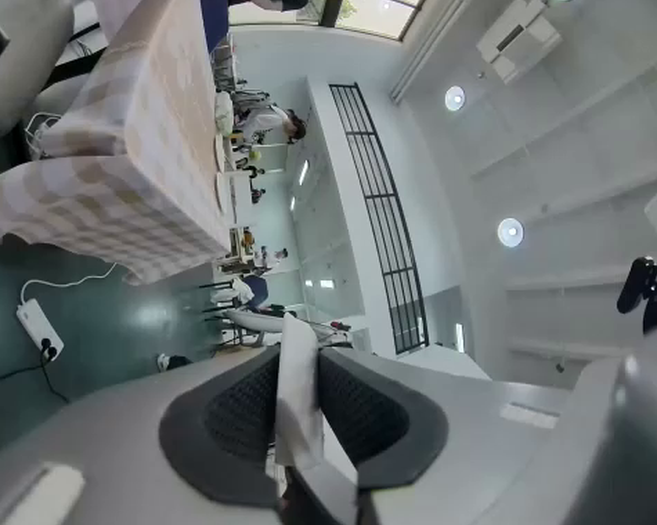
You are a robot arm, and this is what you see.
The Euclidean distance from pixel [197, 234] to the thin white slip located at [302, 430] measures 0.5 m.
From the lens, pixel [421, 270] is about 4.1 m away.
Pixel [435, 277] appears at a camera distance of 4.1 m.
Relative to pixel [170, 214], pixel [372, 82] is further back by 3.7 m.
